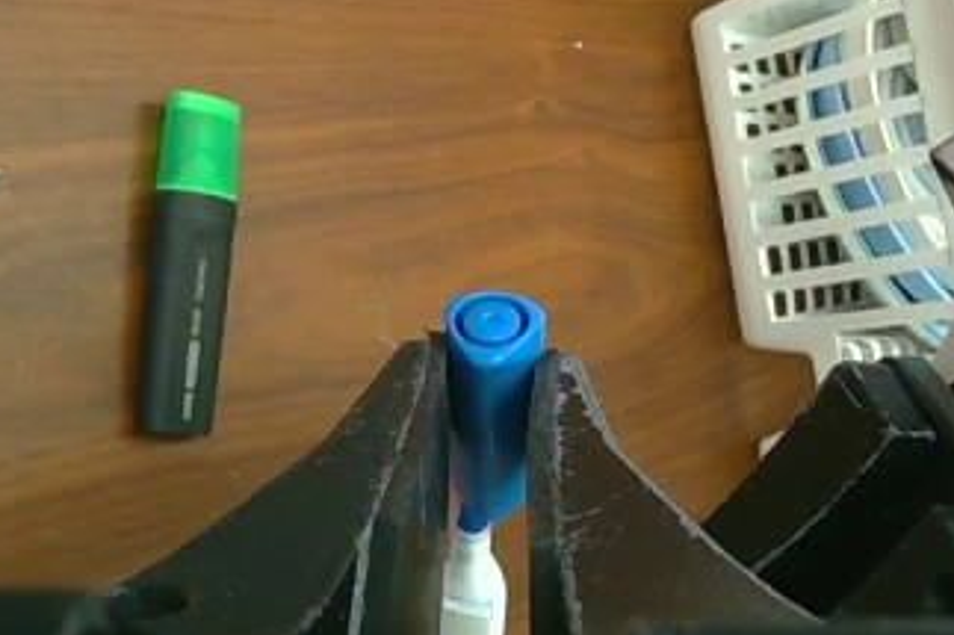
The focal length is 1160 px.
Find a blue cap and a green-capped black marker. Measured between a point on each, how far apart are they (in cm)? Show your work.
Blue cap: pixel (497, 332), depth ≈ 13.5 cm
Green-capped black marker: pixel (196, 178), depth ≈ 35.5 cm
Difference across the image ≈ 10.5 cm
Depth difference = 35.5 − 13.5 = 22.0 cm
Straight-line distance = √(difference across the image² + depth difference²) = √(10.5² + 22.0²) = 24.4 cm
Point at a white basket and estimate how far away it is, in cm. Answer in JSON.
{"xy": [860, 54], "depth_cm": 51.1}
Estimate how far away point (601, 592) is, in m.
0.073
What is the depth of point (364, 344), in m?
0.411
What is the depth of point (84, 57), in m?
0.352
